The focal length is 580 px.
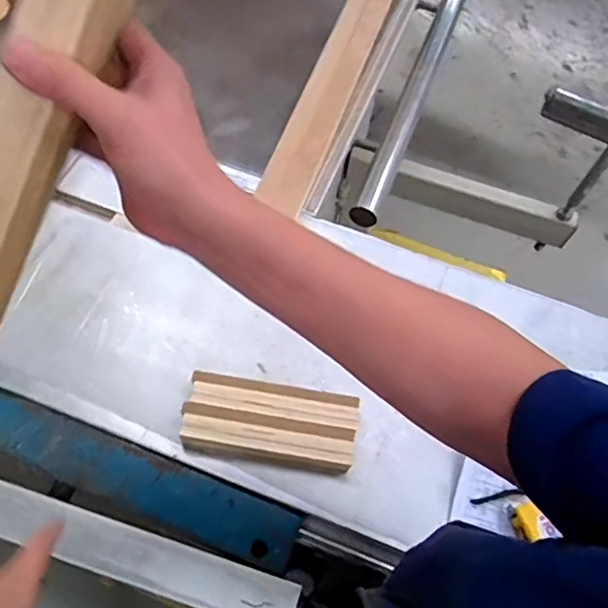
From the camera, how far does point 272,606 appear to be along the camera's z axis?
1.864 feet

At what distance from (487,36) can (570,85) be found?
1.206 ft

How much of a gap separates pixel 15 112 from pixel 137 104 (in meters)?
0.063

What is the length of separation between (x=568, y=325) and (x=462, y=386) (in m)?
0.442

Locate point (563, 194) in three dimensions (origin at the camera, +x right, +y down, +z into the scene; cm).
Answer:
(81.1, -34.1, 180.5)

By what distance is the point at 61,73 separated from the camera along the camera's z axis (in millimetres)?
282

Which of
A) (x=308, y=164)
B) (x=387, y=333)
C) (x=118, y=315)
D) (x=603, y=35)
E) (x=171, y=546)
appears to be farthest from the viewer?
(x=603, y=35)

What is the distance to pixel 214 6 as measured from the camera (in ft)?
3.368

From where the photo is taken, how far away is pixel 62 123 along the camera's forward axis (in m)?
0.304

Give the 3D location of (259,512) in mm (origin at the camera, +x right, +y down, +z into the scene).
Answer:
(-47, 220, 610)

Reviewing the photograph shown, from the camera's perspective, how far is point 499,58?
2.126 metres

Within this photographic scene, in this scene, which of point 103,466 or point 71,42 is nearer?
point 71,42

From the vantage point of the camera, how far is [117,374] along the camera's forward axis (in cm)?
67.5

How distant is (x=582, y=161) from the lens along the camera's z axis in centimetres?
178.9

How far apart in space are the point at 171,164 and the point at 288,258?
0.267 ft

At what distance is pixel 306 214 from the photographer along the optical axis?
79.8cm

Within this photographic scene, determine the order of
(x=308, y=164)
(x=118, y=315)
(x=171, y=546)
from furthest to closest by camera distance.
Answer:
(x=308, y=164) → (x=118, y=315) → (x=171, y=546)

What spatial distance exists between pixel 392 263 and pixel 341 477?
299mm

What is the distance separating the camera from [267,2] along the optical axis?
40.35 inches

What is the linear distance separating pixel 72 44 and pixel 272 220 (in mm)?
133

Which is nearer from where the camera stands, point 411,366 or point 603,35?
point 411,366

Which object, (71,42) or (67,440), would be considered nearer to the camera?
(71,42)

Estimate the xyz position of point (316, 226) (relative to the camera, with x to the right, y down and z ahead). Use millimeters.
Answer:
(17, -105, 787)
